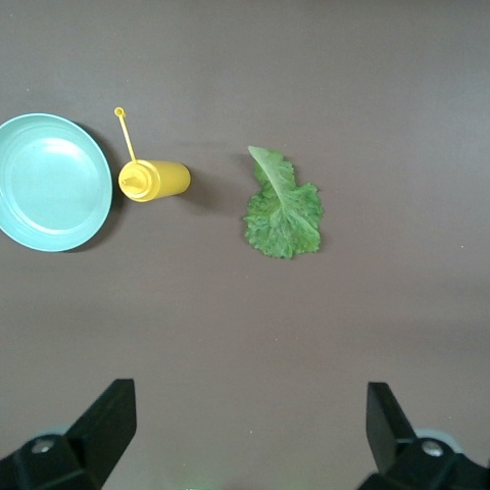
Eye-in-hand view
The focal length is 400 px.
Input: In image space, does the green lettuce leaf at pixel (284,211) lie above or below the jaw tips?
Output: Above
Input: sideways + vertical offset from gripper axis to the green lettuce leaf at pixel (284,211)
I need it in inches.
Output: 0.8 to the right, 2.5 up
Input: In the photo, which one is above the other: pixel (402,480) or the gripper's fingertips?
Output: The gripper's fingertips
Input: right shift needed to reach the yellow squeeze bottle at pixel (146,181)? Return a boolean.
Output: False
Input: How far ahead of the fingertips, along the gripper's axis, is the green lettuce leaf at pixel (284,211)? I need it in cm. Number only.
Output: 41.1
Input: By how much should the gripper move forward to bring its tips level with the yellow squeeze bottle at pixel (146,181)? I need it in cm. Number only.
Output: 28.8
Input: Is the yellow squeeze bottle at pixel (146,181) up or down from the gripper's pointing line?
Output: up
